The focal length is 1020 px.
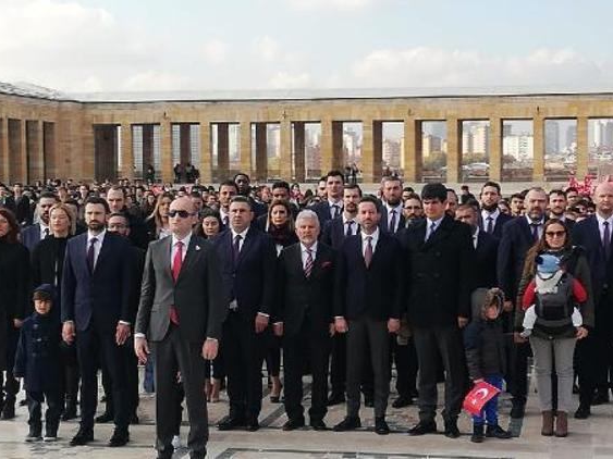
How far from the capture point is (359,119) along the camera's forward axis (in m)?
50.2

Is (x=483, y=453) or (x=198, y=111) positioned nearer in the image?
(x=483, y=453)

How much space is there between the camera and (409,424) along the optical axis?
8554 mm

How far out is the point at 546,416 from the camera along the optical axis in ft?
26.4

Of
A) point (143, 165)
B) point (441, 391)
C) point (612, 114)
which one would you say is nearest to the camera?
point (441, 391)

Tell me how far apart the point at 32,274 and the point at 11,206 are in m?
15.9

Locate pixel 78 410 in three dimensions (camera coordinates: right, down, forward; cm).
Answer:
(-204, 162, 915)

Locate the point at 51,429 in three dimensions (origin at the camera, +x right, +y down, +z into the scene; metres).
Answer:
(-2.01, 1.58, 8.08)

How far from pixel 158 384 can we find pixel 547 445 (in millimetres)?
2984

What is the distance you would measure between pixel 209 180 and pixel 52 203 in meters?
42.6

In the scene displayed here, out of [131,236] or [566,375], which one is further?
[131,236]

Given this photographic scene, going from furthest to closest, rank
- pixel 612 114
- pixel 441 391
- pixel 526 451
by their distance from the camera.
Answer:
pixel 612 114
pixel 441 391
pixel 526 451

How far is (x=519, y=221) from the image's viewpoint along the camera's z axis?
350 inches

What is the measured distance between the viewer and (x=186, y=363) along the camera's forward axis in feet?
23.9

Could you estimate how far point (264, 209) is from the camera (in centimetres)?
1373

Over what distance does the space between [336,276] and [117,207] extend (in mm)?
2995

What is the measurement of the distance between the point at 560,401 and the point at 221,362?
3.12 metres

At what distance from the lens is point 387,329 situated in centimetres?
828

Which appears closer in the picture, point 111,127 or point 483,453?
point 483,453

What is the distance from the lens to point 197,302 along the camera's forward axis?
7.27m

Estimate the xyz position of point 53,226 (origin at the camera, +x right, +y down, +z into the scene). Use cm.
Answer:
(-212, -2, 858)

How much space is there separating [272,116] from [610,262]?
4275 centimetres

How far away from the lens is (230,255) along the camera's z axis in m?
8.66
